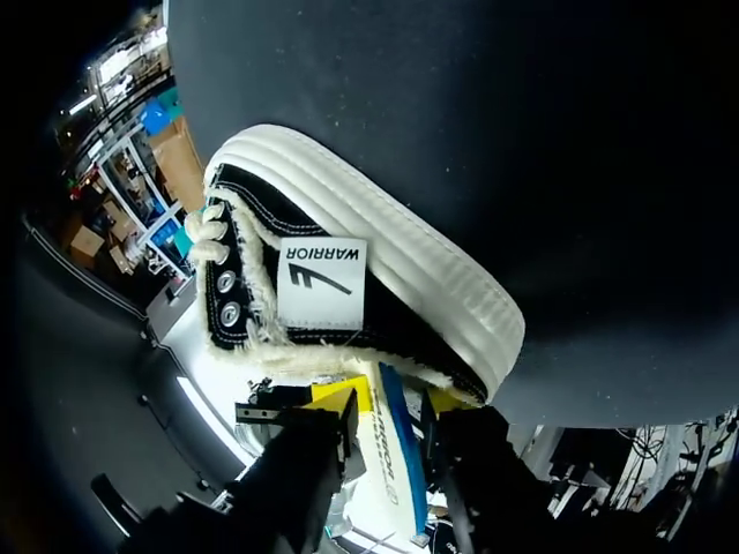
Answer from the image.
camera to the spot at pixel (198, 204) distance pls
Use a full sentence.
The spot at pixel (198, 204) appears at a camera distance of 67.6 cm.
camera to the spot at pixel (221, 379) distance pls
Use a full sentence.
The spot at pixel (221, 379) appears at a camera distance of 271.2 cm.
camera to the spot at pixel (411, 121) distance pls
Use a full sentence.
The spot at pixel (411, 121) appears at a camera distance of 6.7 cm.
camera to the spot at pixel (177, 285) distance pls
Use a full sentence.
The spot at pixel (177, 285) appears at a camera distance of 272.2 cm.
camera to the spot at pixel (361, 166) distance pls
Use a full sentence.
The spot at pixel (361, 166) appears at a camera distance of 10.0 cm.
